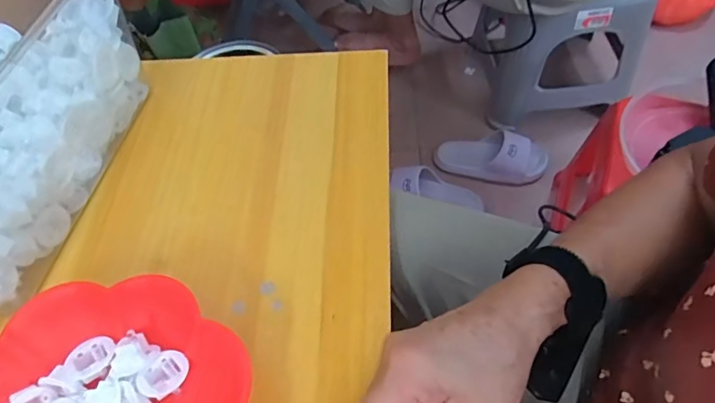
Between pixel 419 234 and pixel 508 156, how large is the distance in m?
0.635

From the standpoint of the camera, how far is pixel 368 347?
0.339m

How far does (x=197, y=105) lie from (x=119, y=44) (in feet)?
0.278

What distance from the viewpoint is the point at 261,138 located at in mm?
450

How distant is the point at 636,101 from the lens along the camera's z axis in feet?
2.333

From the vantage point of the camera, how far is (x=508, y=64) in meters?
1.056

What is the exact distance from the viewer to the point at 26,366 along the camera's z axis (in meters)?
0.329

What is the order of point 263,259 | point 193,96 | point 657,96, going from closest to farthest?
point 263,259, point 193,96, point 657,96

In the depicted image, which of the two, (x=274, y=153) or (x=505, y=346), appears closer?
(x=505, y=346)

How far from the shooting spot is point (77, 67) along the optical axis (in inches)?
16.75

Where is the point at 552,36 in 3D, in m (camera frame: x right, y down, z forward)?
(0.372, -0.314, 0.926)

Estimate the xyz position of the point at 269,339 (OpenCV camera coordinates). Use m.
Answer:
(-0.062, 0.098, 0.345)

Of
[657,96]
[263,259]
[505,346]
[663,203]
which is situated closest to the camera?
[505,346]

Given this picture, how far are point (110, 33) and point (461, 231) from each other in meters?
0.349

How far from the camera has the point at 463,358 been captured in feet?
0.802

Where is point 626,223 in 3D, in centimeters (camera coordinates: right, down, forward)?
(17.6, 1.4, 31.7)

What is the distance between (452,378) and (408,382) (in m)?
0.022

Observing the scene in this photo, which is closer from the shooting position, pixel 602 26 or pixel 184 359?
pixel 184 359

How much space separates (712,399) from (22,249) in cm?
44.1

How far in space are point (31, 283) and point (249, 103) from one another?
240 millimetres

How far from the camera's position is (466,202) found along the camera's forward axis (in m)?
0.990

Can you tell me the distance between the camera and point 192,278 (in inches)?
14.93

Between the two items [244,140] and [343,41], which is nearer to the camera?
[244,140]
